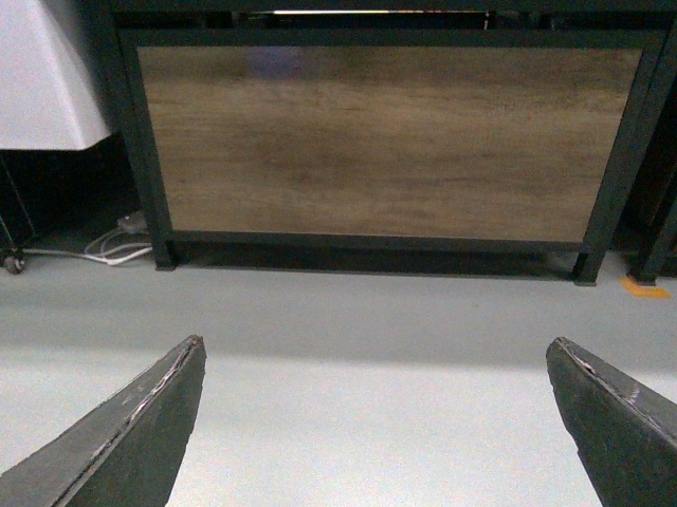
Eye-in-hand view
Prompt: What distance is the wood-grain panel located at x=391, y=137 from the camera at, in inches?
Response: 34.1in

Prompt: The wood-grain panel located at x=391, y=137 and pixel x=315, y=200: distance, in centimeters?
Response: 21.9cm

